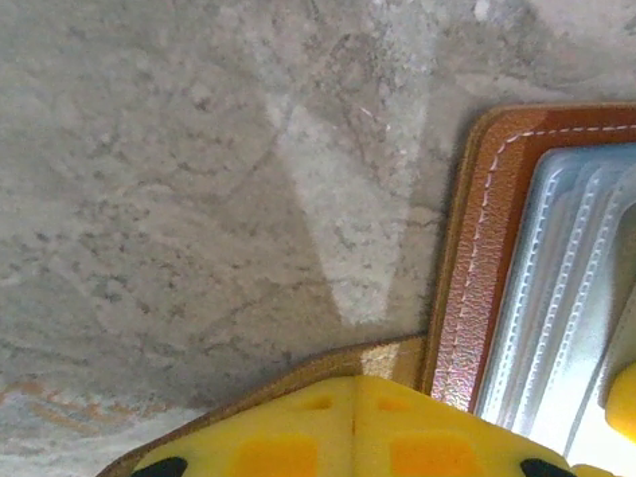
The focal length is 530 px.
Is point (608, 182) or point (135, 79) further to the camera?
point (608, 182)

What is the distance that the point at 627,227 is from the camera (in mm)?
86

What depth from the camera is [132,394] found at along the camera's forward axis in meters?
0.080

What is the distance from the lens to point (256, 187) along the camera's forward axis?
0.069 m

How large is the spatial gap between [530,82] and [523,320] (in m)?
0.041

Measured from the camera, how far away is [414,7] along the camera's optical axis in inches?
2.49

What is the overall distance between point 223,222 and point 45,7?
3.1cm

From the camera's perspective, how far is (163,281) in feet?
0.236

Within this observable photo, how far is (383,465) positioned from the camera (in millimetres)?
64

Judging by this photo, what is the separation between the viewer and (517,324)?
91 millimetres

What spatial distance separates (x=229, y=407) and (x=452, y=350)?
39mm

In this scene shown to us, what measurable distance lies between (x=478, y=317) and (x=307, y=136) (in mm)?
45

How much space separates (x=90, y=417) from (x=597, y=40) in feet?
0.305

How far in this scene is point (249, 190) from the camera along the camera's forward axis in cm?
6.9

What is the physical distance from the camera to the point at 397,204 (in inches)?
3.06

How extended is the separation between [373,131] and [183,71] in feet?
0.084

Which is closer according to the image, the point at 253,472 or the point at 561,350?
the point at 253,472

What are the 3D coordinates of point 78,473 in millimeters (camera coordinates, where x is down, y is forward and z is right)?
(36, 84, -37)

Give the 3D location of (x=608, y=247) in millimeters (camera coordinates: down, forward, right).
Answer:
(2, 87, 49)

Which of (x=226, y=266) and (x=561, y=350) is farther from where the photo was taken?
(x=561, y=350)

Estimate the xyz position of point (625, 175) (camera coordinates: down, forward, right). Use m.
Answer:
(-0.010, 0.080, 0.049)
